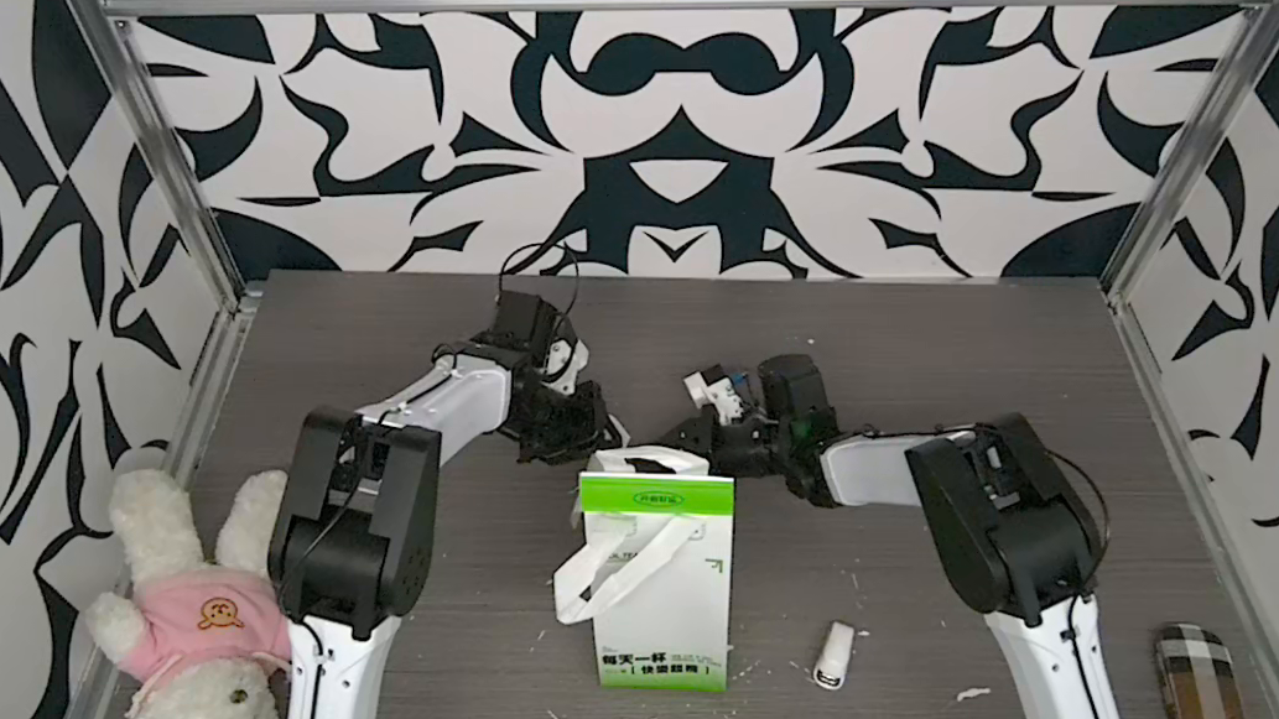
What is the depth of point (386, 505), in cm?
61.0
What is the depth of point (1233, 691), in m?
0.86
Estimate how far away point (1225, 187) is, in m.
1.08
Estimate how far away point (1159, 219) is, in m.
1.16
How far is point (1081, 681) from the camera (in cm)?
65.1
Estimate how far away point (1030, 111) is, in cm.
108.3
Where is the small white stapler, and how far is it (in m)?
(827, 675), 0.887 m
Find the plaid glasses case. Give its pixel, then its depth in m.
(1206, 702), 0.851 m
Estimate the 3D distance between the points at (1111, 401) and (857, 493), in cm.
48.4
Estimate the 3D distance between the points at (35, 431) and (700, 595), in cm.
64.1
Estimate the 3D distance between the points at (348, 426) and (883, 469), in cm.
42.4
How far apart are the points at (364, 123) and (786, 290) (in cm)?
57.2
